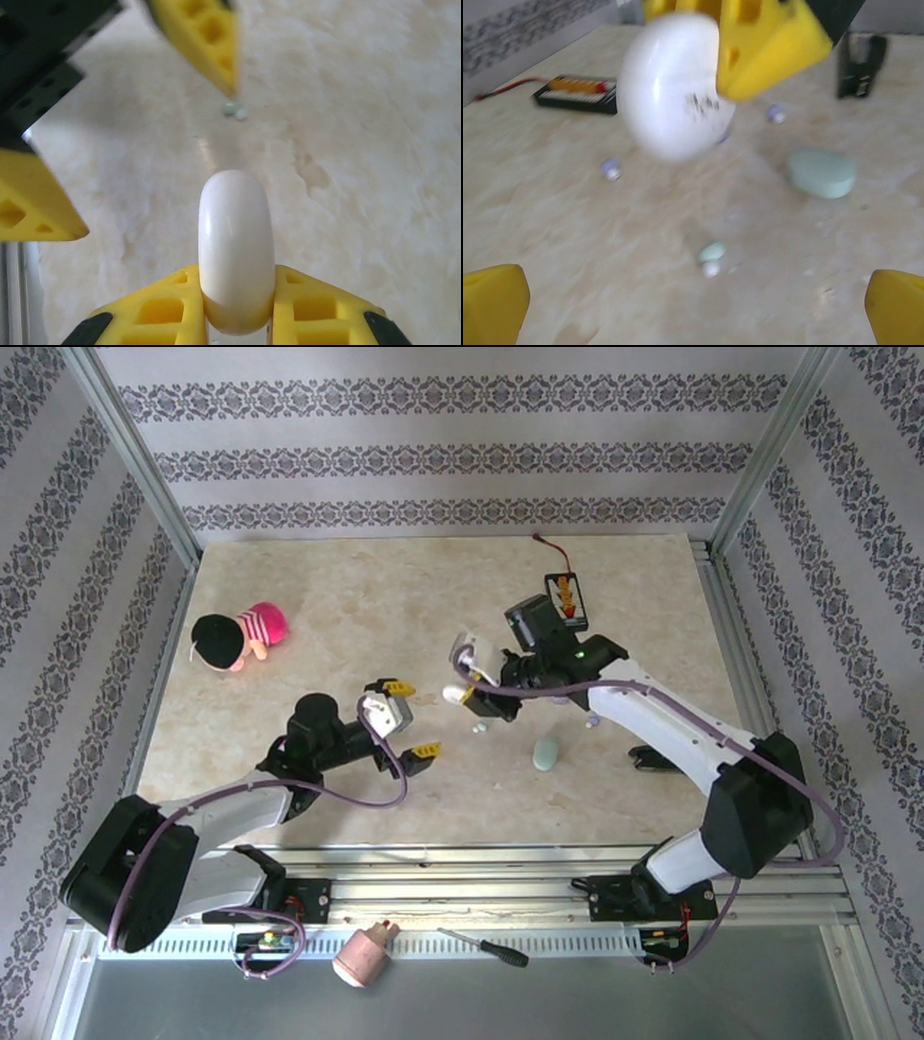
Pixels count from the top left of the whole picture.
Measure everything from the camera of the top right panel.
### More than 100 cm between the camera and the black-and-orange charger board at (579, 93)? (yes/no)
No.

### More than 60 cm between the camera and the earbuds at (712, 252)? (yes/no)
No.

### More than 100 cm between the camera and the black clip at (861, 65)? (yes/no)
No.

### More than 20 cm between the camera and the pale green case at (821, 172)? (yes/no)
Yes.

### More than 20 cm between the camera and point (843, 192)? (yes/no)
Yes.

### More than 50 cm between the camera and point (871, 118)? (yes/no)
No.

